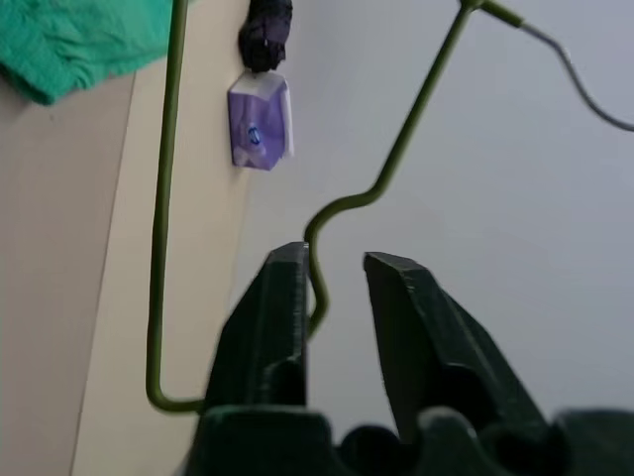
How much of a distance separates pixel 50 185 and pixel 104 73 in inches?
3.16

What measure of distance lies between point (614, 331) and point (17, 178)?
81.5 cm

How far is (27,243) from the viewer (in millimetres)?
238

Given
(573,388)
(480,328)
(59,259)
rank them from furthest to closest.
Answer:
1. (573,388)
2. (59,259)
3. (480,328)

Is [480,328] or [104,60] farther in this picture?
[104,60]

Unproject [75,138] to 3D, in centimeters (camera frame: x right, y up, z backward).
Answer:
(-16.4, 6.7, -26.4)

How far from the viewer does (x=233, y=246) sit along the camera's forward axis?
0.693 metres

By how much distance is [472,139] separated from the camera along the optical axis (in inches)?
25.74

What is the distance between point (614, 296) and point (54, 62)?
0.795m

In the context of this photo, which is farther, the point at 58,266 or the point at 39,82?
the point at 58,266

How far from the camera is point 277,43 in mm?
499

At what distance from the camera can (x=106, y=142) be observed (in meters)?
0.297

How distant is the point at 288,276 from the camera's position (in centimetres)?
7.7

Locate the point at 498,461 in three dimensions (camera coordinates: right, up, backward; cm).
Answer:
(2.6, -3.2, -5.4)

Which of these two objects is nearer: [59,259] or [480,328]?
[480,328]

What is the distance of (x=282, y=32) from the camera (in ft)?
1.658

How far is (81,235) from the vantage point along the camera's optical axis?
28.9 cm

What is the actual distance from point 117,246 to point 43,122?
0.130 m

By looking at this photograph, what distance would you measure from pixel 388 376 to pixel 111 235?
12.21 inches

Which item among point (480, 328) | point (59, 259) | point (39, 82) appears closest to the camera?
point (480, 328)

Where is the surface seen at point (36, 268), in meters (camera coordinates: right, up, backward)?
(-0.181, -0.020, -0.249)

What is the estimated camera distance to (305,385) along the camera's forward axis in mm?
64

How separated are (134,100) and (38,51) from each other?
0.443ft
